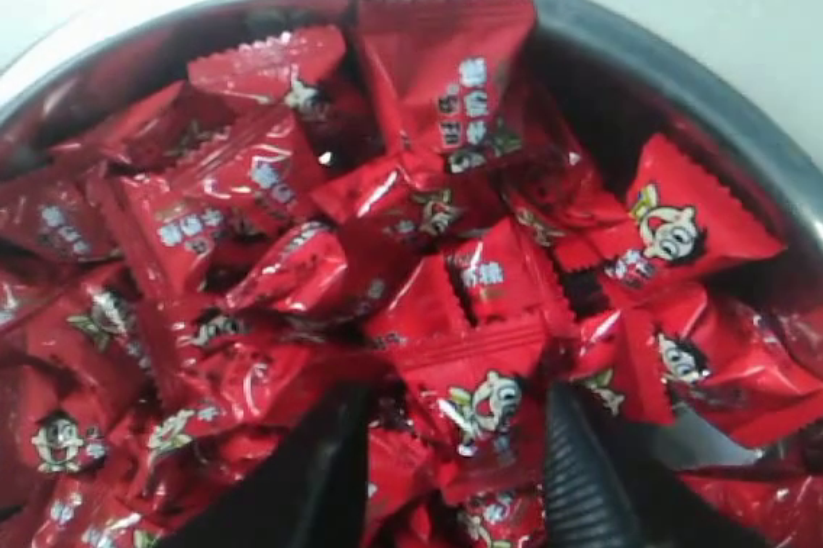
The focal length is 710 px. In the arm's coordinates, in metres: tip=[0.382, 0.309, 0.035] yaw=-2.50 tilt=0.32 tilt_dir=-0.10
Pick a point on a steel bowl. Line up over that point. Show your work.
Steel bowl: pixel (619, 80)
Going straight down, the gripper lands at: (476, 399)
Error right in the image ≈ 0.023 m
Error up in the image ≈ 0.059 m
Image right, in the arm's axes = (cos(yaw), sin(yaw)) = (cos(-2.50), sin(-2.50)) = (-0.801, -0.598)
Image up, in the arm's axes = (-sin(yaw), cos(yaw)) = (0.598, -0.801)
Move = error right * image right + error up * image up = 0.023 * (-0.801, -0.598) + 0.059 * (0.598, -0.801) = (0.017, -0.061) m
New position = tip + move = (0.382, 0.309) + (0.017, -0.061) = (0.399, 0.248) m
Length of the move = sqrt(0.017^2 + (-0.061)^2) = 0.063 m
Lined up already (within 0.02 m)? 0.063 >= 0.02, so no
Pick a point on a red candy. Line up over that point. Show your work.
Red candy: pixel (797, 512)
Going straight down, the gripper lands at: (476, 399)
Error right in the image ≈ 0.062 m
Error up in the image ≈ -0.024 m
Image right, in the arm's axes = (cos(yaw), sin(yaw)) = (cos(-2.50), sin(-2.50)) = (-0.801, -0.598)
Image up, in the arm's axes = (-sin(yaw), cos(yaw)) = (0.598, -0.801)
Move = error right * image right + error up * image up = 0.062 * (-0.801, -0.598) + (-0.024) * (0.598, -0.801) = (-0.064, -0.018) m
New position = tip + move = (0.382, 0.309) + (-0.064, -0.018) = (0.318, 0.291) m
Length of the move = sqrt((-0.064)^2 + (-0.018)^2) = 0.066 m
Lined up already (within 0.02 m)? 0.066 >= 0.02, so no
